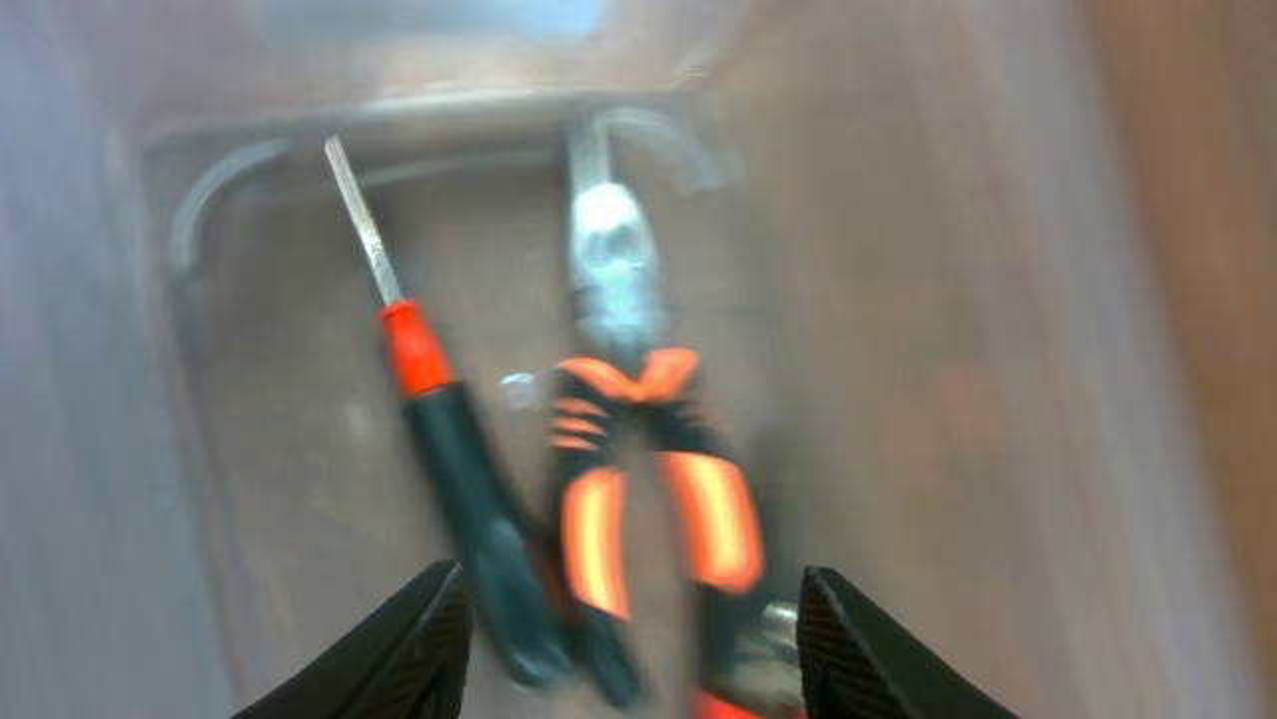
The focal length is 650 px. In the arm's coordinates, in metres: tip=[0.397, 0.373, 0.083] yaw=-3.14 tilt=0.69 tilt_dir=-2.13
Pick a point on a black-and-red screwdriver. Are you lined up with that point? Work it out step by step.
Black-and-red screwdriver: at (485, 518)
Where the gripper would land if lowered straight down: (518, 535)
Gap right in the image ≈ -0.008 m
Gap up in the image ≈ 0.005 m
Image right, in the arm's axes = (cos(yaw), sin(yaw)) = (cos(-3.14), sin(-3.14)) = (-1.000, -0.002)
Image up, in the arm's axes = (-sin(yaw), cos(yaw)) = (0.002, -1.000)
Move = gap right × image right + gap up × image up = -0.008 × (-1.000, -0.002) + 0.005 × (0.002, -1.000) = (0.008, -0.005) m
Goal = tip + move = (0.397, 0.373) + (0.008, -0.005) = (0.405, 0.368) m
Distance to move = √(0.008² + (-0.005)²) = 0.009 m
Lined up (within 0.02 m)? 0.009 < 0.02, so yes
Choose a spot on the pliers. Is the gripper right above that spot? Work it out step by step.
Pliers: at (627, 382)
Where the gripper would land if lowered straight down: (518, 535)
Gap right in the image ≈ 0.032 m
Gap up in the image ≈ 0.041 m
Image right, in the arm's axes = (cos(yaw), sin(yaw)) = (cos(-3.14), sin(-3.14)) = (-1.000, -0.002)
Image up, in the arm's axes = (-sin(yaw), cos(yaw)) = (0.002, -1.000)
Move = gap right × image right + gap up × image up = 0.032 × (-1.000, -0.002) + 0.041 × (0.002, -1.000) = (-0.032, -0.041) m
Goal = tip + move = (0.397, 0.373) + (-0.032, -0.041) = (0.365, 0.332) m
Distance to move = √((-0.032)² + (-0.041)²) = 0.052 m
Lined up (within 0.02 m)? 0.052 ≥ 0.02, so no
